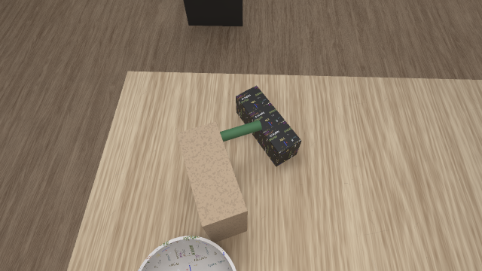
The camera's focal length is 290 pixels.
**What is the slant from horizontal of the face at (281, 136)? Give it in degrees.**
0

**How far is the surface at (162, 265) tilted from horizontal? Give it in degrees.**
60

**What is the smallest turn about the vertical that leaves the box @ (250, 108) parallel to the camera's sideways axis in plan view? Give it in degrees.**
58

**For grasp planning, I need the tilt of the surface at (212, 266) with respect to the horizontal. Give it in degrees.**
44

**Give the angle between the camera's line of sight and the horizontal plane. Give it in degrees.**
61

